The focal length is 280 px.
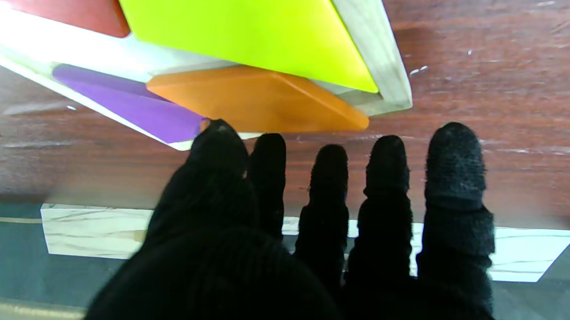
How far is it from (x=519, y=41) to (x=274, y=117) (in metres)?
0.10

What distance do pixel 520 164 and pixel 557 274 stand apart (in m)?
0.31

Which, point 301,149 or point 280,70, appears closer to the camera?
point 280,70

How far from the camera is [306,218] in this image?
13.5 centimetres

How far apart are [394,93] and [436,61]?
0.02 meters

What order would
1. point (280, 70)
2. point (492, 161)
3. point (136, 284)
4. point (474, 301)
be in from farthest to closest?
point (492, 161) > point (280, 70) > point (474, 301) > point (136, 284)

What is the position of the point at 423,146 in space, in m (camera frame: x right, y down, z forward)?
(0.094, -0.010, 0.184)

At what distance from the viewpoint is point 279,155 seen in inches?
5.30

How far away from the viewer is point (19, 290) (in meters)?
0.54

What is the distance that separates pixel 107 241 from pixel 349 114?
59.9 centimetres

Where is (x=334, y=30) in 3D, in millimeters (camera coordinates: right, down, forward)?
(16, -42, 90)

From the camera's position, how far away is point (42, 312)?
20.57 inches

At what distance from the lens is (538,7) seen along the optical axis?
0.09m

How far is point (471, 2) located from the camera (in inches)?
3.64

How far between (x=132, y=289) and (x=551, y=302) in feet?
1.73

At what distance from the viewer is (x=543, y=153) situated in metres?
0.18

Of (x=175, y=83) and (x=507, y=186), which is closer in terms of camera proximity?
(x=175, y=83)

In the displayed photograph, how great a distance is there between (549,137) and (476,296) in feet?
0.45

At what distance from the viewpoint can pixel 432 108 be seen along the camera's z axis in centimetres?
14.8

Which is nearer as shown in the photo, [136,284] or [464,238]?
[136,284]

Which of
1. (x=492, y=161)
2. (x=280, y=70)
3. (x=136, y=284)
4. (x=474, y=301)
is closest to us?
(x=136, y=284)

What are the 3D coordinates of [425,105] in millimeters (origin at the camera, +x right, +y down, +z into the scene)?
(77, -30, 147)

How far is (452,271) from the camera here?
0.09 m
